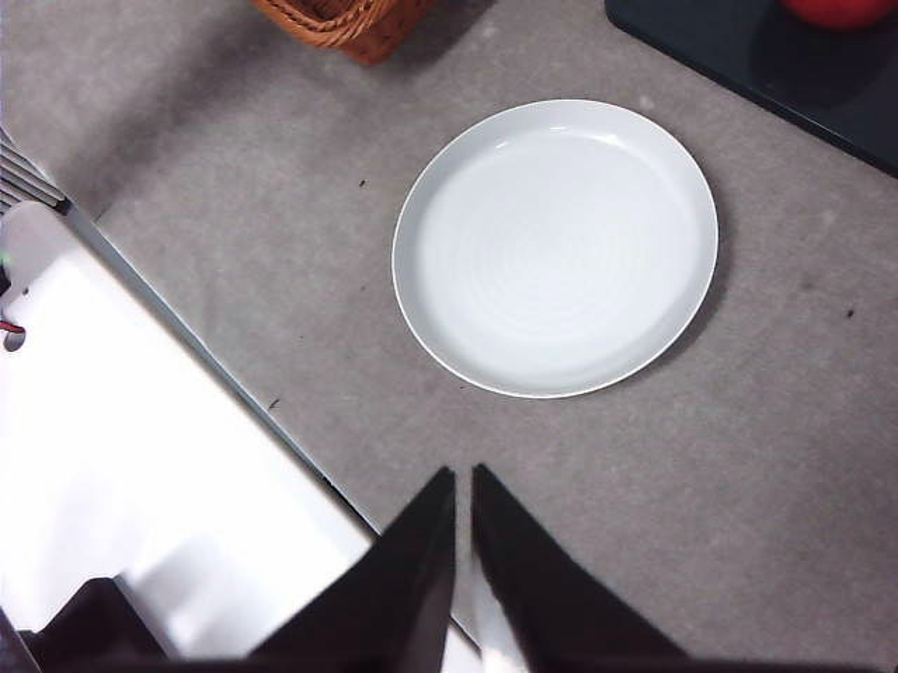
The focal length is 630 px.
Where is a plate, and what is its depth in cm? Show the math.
Position in the image: (556, 237)
Edge pixels: (393, 248), (716, 248)
Size in the image = 716 - 393 = 323 px
Actual size ~ 18.5 cm
Distance = focal length * actual size / size in the image = 630 * 18.5 / 323 = 36.1 cm
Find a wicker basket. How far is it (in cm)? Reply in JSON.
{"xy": [366, 28], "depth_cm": 39.3}
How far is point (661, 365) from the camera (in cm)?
34.2
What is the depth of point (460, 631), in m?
0.331
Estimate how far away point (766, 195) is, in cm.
35.4
